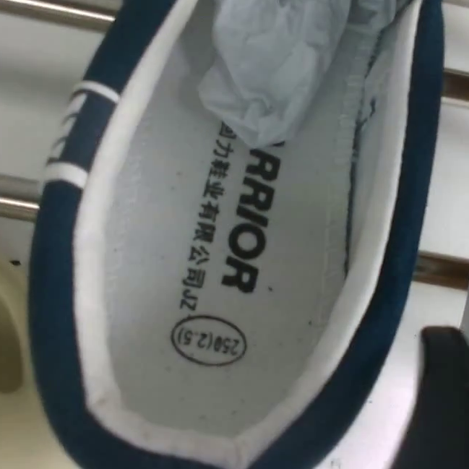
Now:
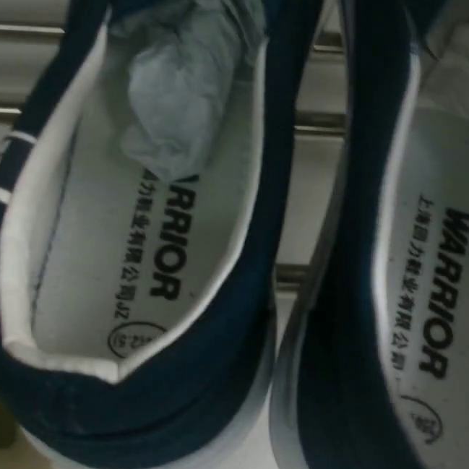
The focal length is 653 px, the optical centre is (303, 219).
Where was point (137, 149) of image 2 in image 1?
[219, 101]
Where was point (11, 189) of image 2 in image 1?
[88, 168]
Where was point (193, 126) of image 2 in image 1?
[290, 81]
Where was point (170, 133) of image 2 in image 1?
[261, 85]
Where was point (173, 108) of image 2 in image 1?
[268, 53]
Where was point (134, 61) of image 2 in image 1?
out of view
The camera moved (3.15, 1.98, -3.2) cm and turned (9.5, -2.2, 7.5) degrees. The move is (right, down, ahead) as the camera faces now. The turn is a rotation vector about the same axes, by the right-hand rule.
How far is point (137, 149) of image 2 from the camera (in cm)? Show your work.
Match in image 1: (219, 101)
Lens distortion: small
Corrected for the turn = (219, 101) rotated by (-9.5, 2.2, -7.5) degrees = (238, 221)
Disparity in x = 238 - 137 = 101 px
Pixels from centre = 238 - 303 = -65 px
Depth = (focal length * move right - pixels from centre * move ahead) / disparity = (653 * 3.15 - (-65) * (-3.2)) / 101 = (2056.95 - 208) / 101 = 1848.95 / 101 = 18.3 cm
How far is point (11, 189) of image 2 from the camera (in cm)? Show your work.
Match in image 1: (88, 168)
Lens distortion: small
Corrected for the turn = (88, 168) rotated by (-9.5, 2.2, -7.5) degrees = (117, 303)
Disparity in y = 303 - 189 = 114 px
Pixels from centre = 303 - 219 = 84 px
Depth = (focal length * move down - pixels from centre * move ahead) / disparity = (653 * 1.98 - 84 * (-3.2)) / 114 = (1292.94 - (-268.8)) / 114 = 1561.74 / 114 = 13.7 cm
